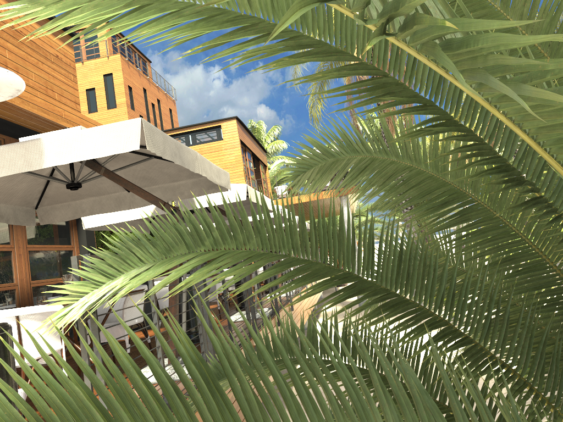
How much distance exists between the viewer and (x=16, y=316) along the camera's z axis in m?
3.24

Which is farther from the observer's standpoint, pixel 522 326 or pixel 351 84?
pixel 522 326

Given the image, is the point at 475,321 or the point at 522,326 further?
the point at 522,326

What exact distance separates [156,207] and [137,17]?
17.8 feet

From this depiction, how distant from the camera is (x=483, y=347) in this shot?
61.4 inches

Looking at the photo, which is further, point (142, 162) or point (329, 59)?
point (142, 162)

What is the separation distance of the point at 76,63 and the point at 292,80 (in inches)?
1323

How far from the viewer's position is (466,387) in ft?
4.37

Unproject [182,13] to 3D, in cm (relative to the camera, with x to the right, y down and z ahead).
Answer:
(-30, -57, 146)

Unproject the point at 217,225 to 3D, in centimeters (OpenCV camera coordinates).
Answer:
(-26, 10, 200)

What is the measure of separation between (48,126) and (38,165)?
343cm

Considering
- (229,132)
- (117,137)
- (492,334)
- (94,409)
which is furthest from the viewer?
(229,132)

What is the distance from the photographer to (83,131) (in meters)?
3.21

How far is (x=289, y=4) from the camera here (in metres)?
1.47

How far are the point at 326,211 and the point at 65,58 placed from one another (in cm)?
2059

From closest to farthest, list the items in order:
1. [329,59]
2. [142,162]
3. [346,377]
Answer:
[346,377], [329,59], [142,162]

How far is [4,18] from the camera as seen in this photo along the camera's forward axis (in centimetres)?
147

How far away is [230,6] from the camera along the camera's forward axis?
1494 millimetres

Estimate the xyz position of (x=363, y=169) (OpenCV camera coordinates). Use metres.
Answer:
(0.45, -0.18, 2.66)

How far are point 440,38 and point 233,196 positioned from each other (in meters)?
5.93

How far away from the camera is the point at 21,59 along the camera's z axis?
20.8 feet

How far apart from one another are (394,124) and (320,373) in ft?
5.74

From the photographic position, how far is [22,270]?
5853 mm
